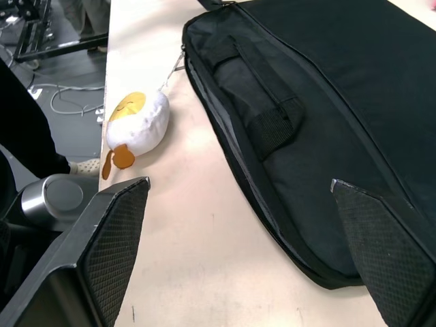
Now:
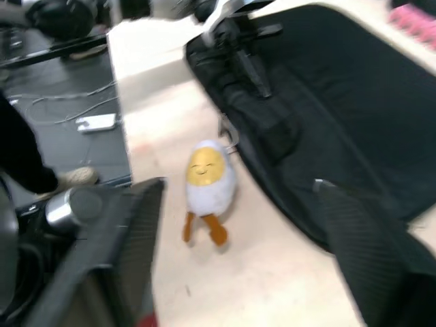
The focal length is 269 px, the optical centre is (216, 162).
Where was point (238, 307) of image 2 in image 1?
out of view
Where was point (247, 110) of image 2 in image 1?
[238, 92]
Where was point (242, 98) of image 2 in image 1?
[235, 78]
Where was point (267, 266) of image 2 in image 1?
[234, 292]
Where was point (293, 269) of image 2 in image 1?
[269, 302]
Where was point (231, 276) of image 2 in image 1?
[184, 301]
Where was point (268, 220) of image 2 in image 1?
[245, 231]
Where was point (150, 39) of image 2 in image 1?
[151, 18]
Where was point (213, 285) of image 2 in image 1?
[159, 309]
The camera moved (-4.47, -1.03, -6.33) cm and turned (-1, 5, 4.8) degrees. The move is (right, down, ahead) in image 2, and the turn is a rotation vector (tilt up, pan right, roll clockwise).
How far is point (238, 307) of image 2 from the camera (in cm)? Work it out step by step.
In image 1: out of view, so can't triangulate
Estimated depth: about 23.7 cm
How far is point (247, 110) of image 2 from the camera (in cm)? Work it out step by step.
In image 1: (238, 92)
Lens distortion: small
With the camera's turn undone = (238, 92) rotated by (1, -5, -4.8) degrees = (208, 87)
Shift in x = 208 - 247 = -39 px
Pixels from centre = 208 - 216 = -8 px
Depth = (focal length * move right - pixels from centre * move ahead) / shift = (269 * (-4.47) - (-8) * (-6.33)) / (-39) = (-1202.43 - 50.64) / (-39) = -1253.07 / (-39) = 32.1 cm
